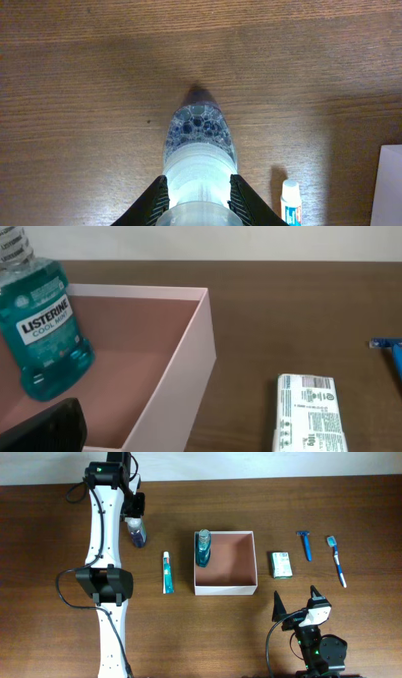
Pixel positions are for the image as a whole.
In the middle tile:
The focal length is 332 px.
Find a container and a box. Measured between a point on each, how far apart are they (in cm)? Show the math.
Container: at (180, 403), depth ≈ 26.7 cm
Box: at (311, 423), depth ≈ 26.3 cm
Gap across the image ≈ 10.7 cm
Depth gap = 26.7 - 26.3 = 0.4 cm
Total distance = √(gap across the image² + depth gap²) = √(10.7² + 0.4²) = 10.7 cm
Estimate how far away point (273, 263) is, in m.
0.620
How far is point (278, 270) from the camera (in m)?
0.591
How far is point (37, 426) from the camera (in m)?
0.075
